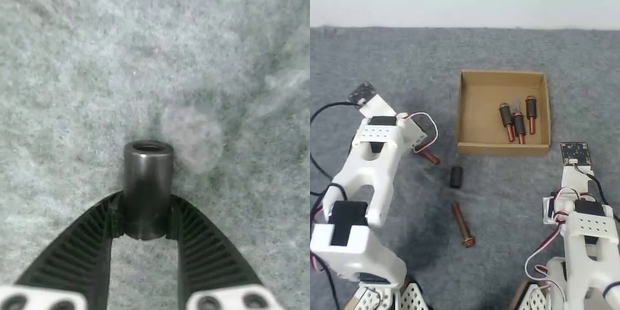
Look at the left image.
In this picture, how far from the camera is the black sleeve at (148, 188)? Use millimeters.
110 mm
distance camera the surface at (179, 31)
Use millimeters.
120 mm
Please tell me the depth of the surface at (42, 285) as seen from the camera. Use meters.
0.079 m
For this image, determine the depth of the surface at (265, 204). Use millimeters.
129 mm
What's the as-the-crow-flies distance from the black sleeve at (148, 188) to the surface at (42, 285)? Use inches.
1.8 in
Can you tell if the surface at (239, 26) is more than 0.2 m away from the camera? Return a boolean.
False
